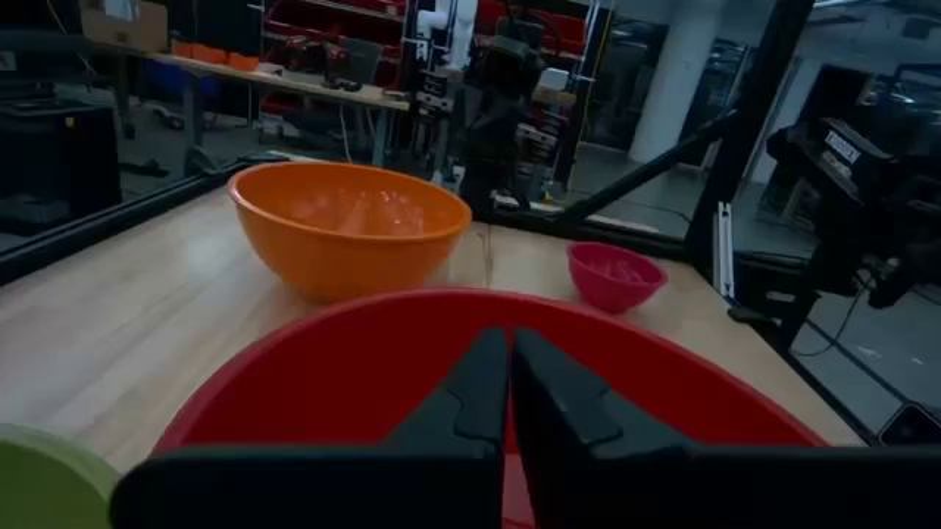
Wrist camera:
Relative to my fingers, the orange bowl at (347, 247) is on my left.
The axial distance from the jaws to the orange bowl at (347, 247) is 25.4 cm.
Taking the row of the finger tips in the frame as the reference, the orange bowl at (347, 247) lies above it.
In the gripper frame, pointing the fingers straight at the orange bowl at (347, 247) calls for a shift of 10.8 cm left and 5.4 cm down.
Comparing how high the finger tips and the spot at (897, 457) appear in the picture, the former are higher.
